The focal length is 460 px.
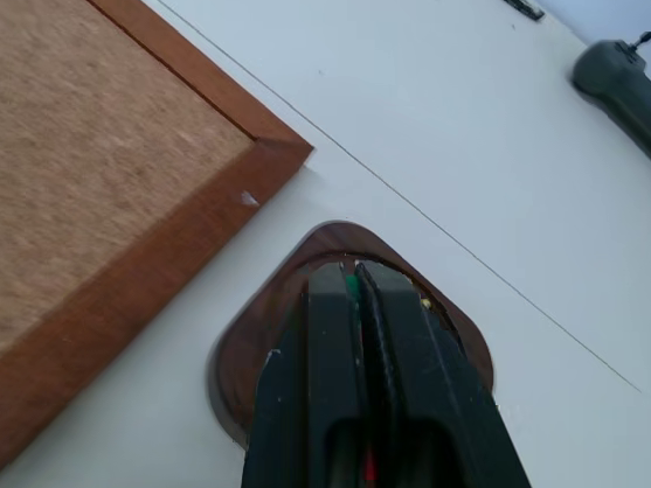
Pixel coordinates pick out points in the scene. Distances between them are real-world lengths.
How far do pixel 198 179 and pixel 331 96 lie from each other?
10.9 cm

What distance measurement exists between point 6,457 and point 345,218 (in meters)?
0.139

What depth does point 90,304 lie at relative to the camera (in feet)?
0.382

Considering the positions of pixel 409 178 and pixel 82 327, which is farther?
pixel 409 178

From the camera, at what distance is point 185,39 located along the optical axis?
0.185 meters

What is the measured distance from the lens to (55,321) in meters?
0.111

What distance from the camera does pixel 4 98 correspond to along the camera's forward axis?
133mm

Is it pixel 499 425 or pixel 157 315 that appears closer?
pixel 499 425

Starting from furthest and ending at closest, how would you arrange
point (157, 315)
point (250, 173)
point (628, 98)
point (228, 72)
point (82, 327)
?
point (628, 98), point (228, 72), point (250, 173), point (157, 315), point (82, 327)

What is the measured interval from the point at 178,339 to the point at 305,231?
6.7 cm

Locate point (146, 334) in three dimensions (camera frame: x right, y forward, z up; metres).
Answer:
(-0.052, 0.132, -0.026)

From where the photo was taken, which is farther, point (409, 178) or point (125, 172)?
point (409, 178)

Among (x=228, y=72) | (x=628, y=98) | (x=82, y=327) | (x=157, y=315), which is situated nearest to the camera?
(x=82, y=327)

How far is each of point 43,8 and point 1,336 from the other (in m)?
0.123

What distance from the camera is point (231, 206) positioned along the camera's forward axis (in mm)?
153

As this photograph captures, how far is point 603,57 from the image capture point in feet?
1.346

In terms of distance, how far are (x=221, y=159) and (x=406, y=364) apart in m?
0.120

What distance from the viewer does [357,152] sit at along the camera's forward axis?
225mm

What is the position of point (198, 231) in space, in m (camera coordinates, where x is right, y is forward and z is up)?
(-0.040, 0.142, 0.004)

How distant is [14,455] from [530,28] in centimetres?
50.7

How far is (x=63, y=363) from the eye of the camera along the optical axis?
0.106 meters

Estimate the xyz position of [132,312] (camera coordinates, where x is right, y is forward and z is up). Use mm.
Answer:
(-51, 120, -18)

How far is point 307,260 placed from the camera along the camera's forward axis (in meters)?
0.160
